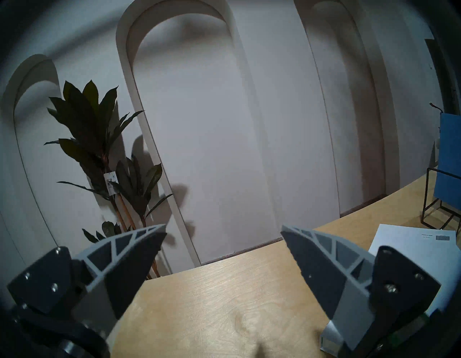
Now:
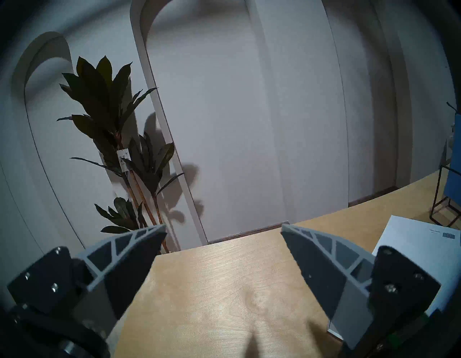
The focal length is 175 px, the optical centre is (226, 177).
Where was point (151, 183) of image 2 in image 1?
[140, 205]
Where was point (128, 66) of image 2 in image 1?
[114, 90]
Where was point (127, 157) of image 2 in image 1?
[114, 180]
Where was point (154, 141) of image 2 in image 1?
[142, 163]
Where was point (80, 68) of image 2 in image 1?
[66, 93]
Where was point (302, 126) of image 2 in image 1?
[287, 141]
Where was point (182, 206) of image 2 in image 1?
[172, 228]
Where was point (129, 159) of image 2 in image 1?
[116, 182]
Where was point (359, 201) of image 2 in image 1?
[350, 211]
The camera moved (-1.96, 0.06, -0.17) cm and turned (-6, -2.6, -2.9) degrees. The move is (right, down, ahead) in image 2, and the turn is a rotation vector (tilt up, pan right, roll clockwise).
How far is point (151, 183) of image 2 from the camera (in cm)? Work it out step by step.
Same point in image 1: (140, 205)
Lens distortion: small
With the camera's turn undone = (140, 205) rotated by (6, 2.6, 2.9) degrees = (150, 182)
Shift in x = 150 - 151 = -1 px, too small to triangulate
Depth ≈ 105.3 cm
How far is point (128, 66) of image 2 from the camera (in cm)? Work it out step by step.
Same point in image 1: (114, 90)
Lens distortion: too large to triangulate
Depth ≈ 77.0 cm
